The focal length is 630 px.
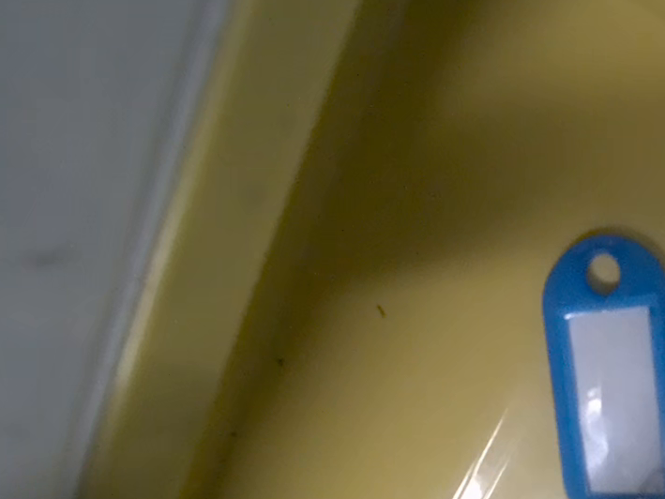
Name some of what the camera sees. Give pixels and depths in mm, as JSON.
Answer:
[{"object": "blue tag", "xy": [615, 382], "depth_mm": 95}]

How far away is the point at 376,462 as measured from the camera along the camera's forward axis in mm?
131

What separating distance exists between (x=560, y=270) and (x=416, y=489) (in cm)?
5.4

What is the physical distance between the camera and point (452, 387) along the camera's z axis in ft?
0.394

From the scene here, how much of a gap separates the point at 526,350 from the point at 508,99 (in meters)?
0.042

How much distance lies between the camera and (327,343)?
0.444 feet

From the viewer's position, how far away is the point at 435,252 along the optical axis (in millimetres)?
120

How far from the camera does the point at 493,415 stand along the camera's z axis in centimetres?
11.5

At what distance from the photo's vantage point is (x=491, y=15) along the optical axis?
0.362ft

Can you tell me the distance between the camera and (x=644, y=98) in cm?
9.7

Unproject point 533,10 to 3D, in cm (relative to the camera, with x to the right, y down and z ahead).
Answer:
(3.4, -3.8, 10.6)

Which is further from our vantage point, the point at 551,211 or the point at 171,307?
the point at 551,211

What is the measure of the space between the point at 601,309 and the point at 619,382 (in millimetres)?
12

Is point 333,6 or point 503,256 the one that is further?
point 503,256

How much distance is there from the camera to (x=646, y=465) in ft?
0.303

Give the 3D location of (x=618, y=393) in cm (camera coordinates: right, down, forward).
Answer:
(4.6, 2.2, 9.5)

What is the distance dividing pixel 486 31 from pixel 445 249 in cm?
3.6
